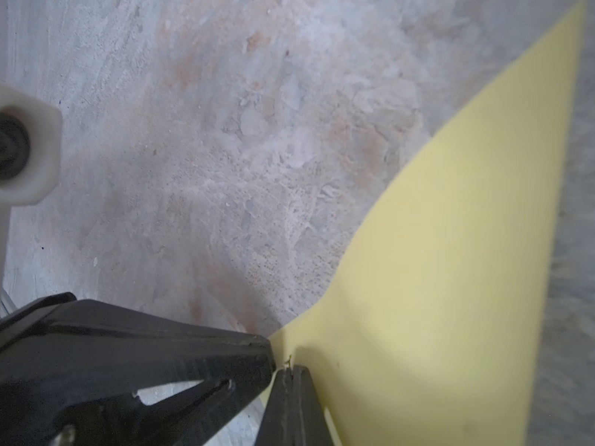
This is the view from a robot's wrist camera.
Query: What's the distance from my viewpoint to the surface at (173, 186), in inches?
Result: Approx. 5.8 inches
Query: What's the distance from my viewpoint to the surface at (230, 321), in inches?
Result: Approx. 4.7 inches
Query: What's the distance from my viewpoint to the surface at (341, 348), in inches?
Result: Approx. 3.4 inches
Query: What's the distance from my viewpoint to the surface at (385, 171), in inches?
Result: Approx. 3.3 inches
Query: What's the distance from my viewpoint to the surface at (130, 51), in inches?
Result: Approx. 7.1 inches
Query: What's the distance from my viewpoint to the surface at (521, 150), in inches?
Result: Approx. 2.5 inches
